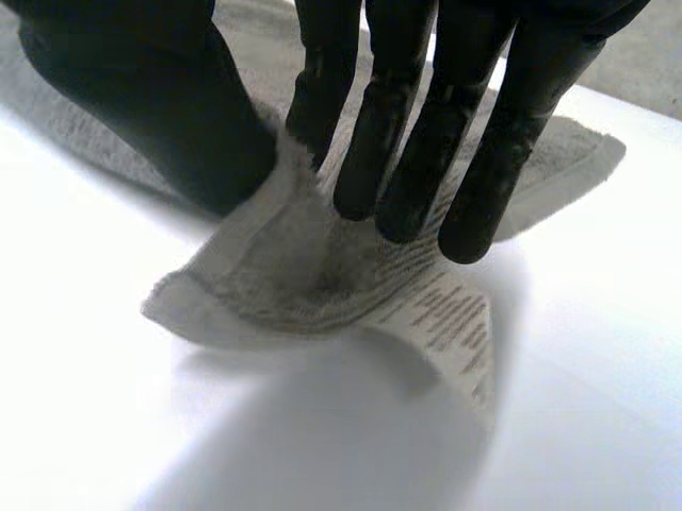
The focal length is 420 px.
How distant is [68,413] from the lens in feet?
0.34

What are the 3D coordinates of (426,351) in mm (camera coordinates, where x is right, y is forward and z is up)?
(29, 138, -33)

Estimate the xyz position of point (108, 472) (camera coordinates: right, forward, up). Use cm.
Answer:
(-5.2, 9.5, -5.1)

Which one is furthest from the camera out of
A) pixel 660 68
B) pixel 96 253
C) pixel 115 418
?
pixel 660 68

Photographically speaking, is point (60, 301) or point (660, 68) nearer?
point (60, 301)

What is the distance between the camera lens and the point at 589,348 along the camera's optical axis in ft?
0.52

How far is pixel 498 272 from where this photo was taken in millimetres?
182

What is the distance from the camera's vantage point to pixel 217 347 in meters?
0.12

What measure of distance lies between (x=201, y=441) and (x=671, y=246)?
0.26 meters

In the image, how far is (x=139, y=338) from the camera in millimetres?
122

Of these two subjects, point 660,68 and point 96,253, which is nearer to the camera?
point 96,253

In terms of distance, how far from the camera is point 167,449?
0.332 ft

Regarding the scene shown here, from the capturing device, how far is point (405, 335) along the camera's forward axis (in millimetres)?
142

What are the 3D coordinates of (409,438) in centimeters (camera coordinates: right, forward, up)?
(2.0, 11.6, -5.2)

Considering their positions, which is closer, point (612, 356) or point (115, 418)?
point (115, 418)

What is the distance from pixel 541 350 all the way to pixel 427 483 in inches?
2.84

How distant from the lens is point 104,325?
12.3cm

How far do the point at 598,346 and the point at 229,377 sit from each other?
0.14m

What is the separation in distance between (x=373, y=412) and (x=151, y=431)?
59 millimetres

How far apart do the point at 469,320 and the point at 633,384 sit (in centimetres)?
6.2

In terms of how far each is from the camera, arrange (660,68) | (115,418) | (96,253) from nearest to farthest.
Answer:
(115,418) < (96,253) < (660,68)

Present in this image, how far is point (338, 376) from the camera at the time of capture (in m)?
0.13

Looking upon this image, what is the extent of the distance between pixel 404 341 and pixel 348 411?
3.3cm
